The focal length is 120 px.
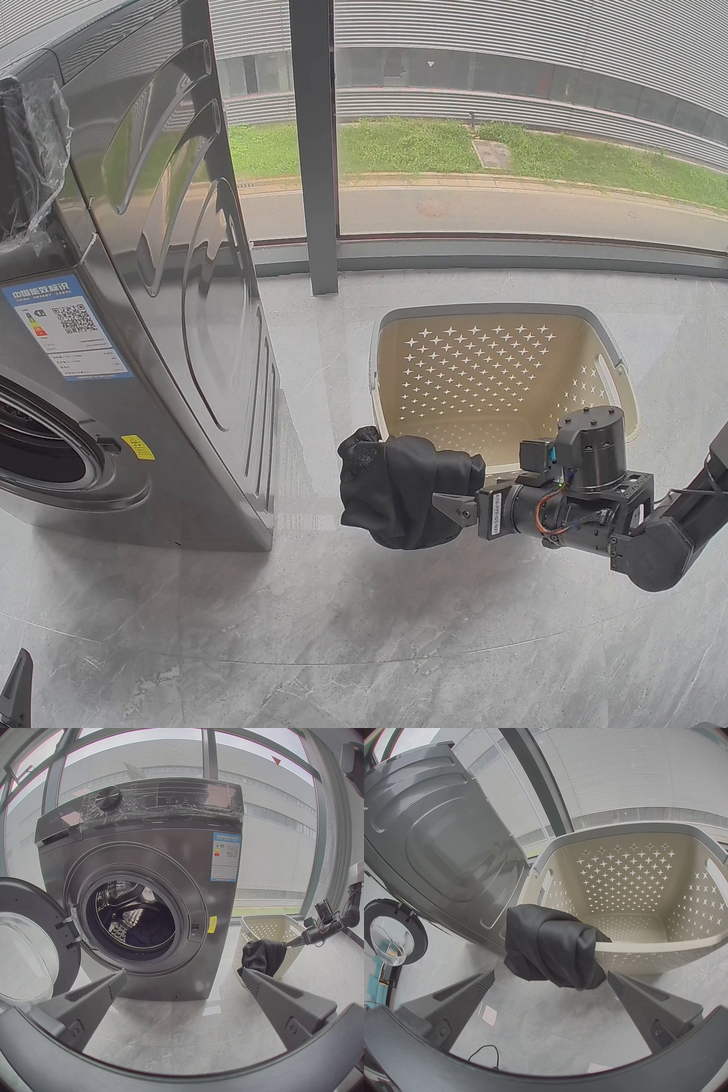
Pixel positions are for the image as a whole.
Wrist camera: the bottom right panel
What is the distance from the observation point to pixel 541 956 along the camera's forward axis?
0.480 feet

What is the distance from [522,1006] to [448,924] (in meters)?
0.411

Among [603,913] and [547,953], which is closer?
[547,953]

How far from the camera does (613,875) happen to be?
32.1 centimetres

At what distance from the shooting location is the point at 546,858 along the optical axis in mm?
271

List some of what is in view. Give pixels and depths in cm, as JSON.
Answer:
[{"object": "laundry basket", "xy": [628, 870], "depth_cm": 28.8}]

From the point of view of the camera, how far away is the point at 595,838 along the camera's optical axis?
0.252 metres

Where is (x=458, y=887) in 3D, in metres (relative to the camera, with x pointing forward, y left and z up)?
(0.266, 0.219, 0.054)

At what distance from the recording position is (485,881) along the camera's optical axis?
0.336 meters

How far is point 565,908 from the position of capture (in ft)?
1.182

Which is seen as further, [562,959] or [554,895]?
[554,895]

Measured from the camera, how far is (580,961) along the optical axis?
118 millimetres

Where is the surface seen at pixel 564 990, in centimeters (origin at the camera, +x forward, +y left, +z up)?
(39.1, -6.5, -29.0)

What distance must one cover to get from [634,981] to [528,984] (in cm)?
48.2

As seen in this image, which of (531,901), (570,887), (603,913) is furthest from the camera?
(603,913)

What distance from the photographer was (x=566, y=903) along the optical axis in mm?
368

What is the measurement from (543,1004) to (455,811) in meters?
0.674

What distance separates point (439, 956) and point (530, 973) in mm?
1214
